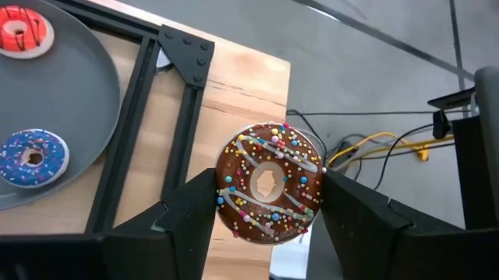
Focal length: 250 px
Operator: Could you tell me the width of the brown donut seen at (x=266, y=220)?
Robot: Approximately 4 centimeters.
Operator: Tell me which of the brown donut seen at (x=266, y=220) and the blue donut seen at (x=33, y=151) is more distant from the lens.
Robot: The blue donut.
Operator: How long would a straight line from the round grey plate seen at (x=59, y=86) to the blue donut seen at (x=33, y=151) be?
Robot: Approximately 7 centimeters.
